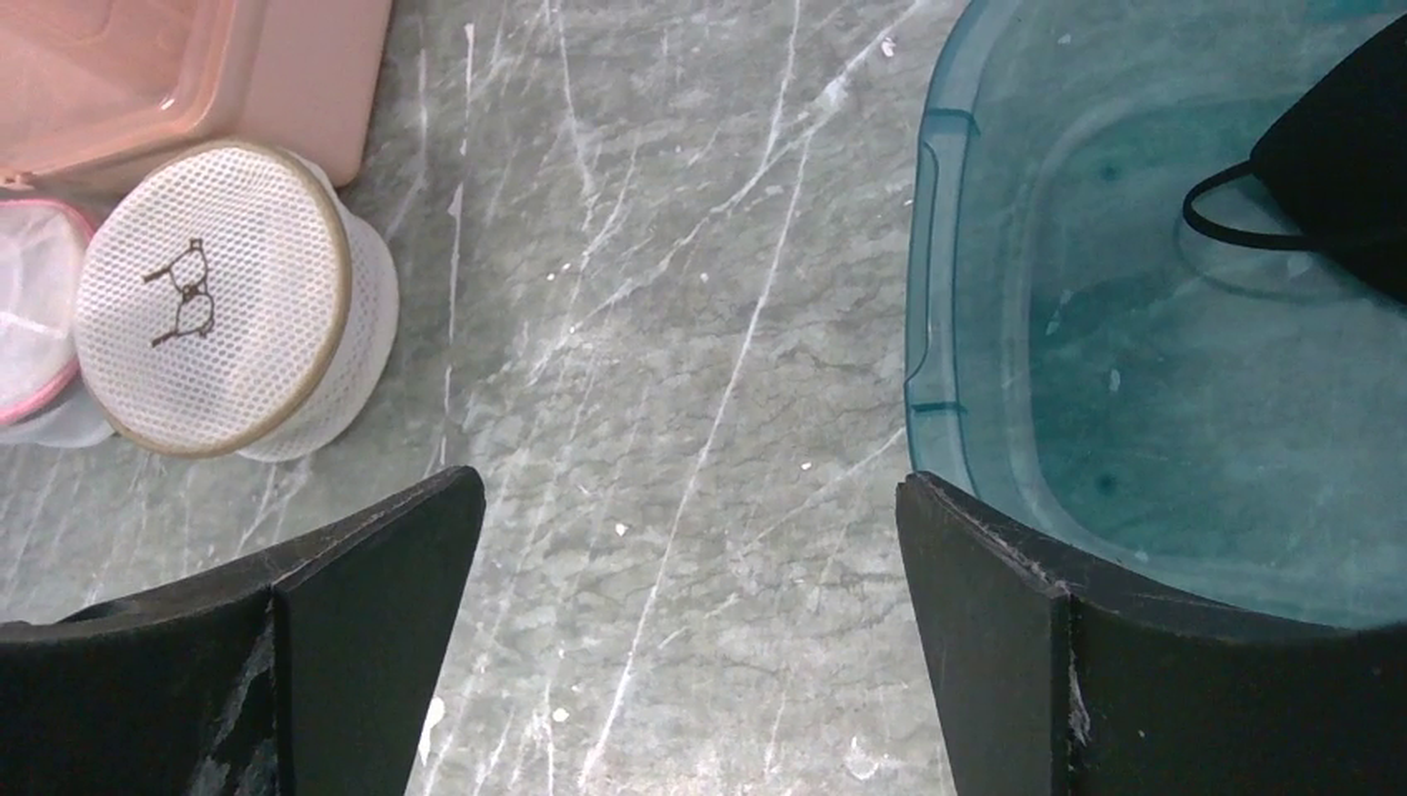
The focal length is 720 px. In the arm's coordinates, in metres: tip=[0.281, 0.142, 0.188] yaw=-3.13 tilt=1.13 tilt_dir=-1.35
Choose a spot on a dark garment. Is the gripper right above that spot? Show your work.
Dark garment: pixel (1344, 158)
Where the gripper would land: (878, 520)
Offset right in the image ≈ 0.169 m
Offset up in the image ≈ 0.116 m
Image right, in the arm's axes = (cos(yaw), sin(yaw)) = (cos(-3.13), sin(-3.13)) = (-1.000, -0.012)
Image up, in the arm's axes = (-sin(yaw), cos(yaw)) = (0.012, -1.000)
Move = offset right × image right + offset up × image up = 0.169 × (-1.000, -0.012) + 0.116 × (0.012, -1.000) = (-0.168, -0.118) m
Target = tip + move = (0.281, 0.142) + (-0.168, -0.118) = (0.113, 0.024) m
Length of the move = √((-0.168)² + (-0.118)²) = 0.205 m
Lined up (within 0.02 m)? 0.205 ≥ 0.02, so no
